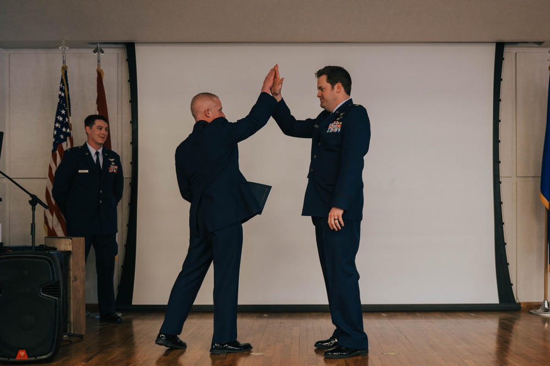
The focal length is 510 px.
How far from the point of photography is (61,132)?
4.65 meters

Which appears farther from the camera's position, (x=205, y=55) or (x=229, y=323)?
(x=205, y=55)

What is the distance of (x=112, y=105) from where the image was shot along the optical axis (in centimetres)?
490

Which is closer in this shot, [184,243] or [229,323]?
[229,323]

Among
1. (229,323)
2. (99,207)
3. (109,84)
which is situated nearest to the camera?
(229,323)

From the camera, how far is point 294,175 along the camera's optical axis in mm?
4777

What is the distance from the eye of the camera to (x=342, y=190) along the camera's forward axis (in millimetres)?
2928

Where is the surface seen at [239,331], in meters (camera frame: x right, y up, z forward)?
(-0.27, -1.11, 3.85)

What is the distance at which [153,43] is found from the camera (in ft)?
15.9

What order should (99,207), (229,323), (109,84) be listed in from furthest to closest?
(109,84), (99,207), (229,323)

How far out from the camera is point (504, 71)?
4.88 m

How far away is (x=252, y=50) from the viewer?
4.82 meters

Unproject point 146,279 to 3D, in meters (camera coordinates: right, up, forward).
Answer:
(-1.19, -0.89, 4.76)

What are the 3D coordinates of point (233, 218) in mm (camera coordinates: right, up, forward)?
(-253, -213, 3107)

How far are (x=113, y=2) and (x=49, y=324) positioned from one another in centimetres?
239

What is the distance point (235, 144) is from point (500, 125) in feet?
9.56

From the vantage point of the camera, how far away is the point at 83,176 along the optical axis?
4176mm

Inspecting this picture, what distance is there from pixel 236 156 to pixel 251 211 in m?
0.38

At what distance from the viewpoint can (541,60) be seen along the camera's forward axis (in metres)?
4.90

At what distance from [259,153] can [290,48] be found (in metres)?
1.03

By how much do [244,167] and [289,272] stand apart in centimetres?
106

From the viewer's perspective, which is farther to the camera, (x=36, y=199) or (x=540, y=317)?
(x=540, y=317)

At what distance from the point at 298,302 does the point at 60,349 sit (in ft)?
7.03
